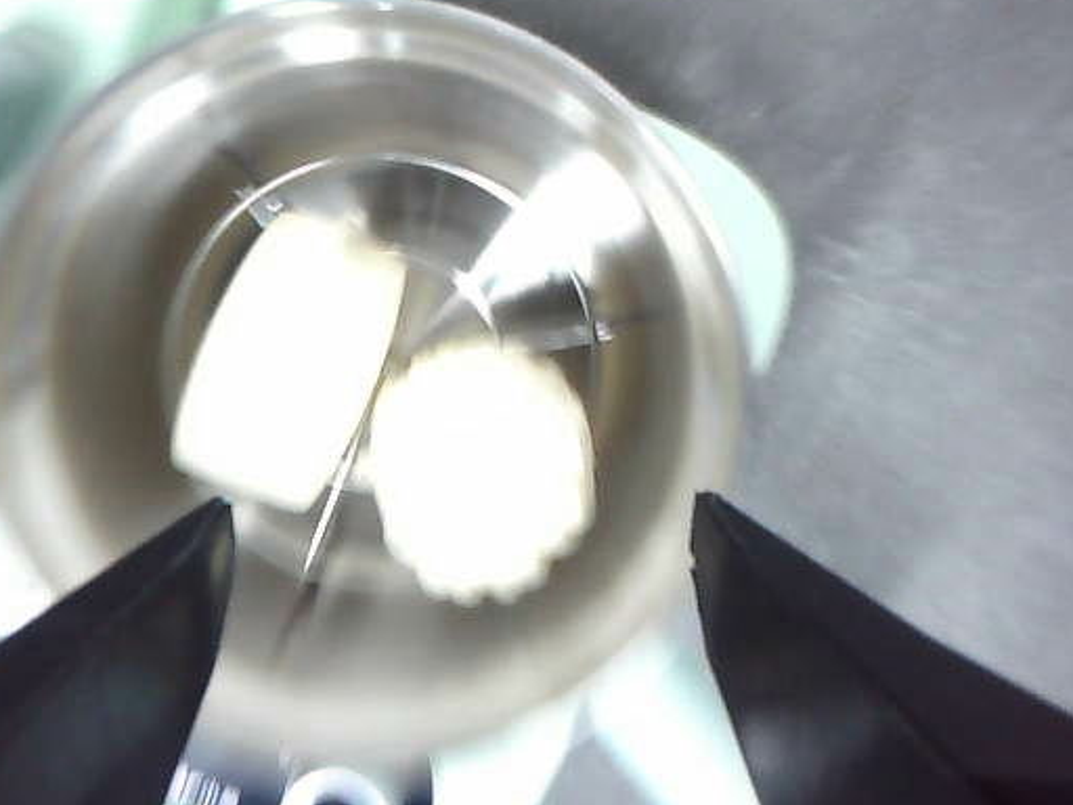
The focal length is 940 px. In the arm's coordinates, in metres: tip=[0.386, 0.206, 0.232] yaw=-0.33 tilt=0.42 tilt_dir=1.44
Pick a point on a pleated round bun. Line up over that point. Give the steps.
Pleated round bun: pixel (485, 468)
Spot straight below the gripper: (495, 453)
Gap right in the image ≈ -0.002 m
Gap up in the image ≈ -0.003 m
Image right, in the arm's axes = (cos(yaw), sin(yaw)) = (cos(-0.33), sin(-0.33)) = (0.946, -0.324)
Image up, in the arm's axes = (-sin(yaw), cos(yaw)) = (0.324, 0.946)
Move = gap right × image right + gap up × image up = -0.002 × (0.946, -0.324) + (-0.003) × (0.324, 0.946) = (-0.003, -0.002) m
Target = tip + move = (0.386, 0.206) + (-0.003, -0.002) = (0.383, 0.204) m
Length of the move = √((-0.003)² + (-0.002)²) = 0.004 m
Lined up already (within 0.02 m)? 0.004 < 0.02, so yes
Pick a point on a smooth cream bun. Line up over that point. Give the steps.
Smooth cream bun: pixel (290, 355)
Spot straight below the gripper: (495, 453)
Gap right in the image ≈ -0.043 m
Gap up in the image ≈ 0.021 m
Image right, in the arm's axes = (cos(yaw), sin(yaw)) = (cos(-0.33), sin(-0.33)) = (0.946, -0.324)
Image up, in the arm's axes = (-sin(yaw), cos(yaw)) = (0.324, 0.946)
Move = gap right × image right + gap up × image up = -0.043 × (0.946, -0.324) + 0.021 × (0.324, 0.946) = (-0.034, 0.034) m
Target = tip + move = (0.386, 0.206) + (-0.034, 0.034) = (0.352, 0.240) m
Length of the move = √((-0.034)² + 0.034²) = 0.048 m
Lined up already (within 0.02 m)? 0.048 ≥ 0.02, so no
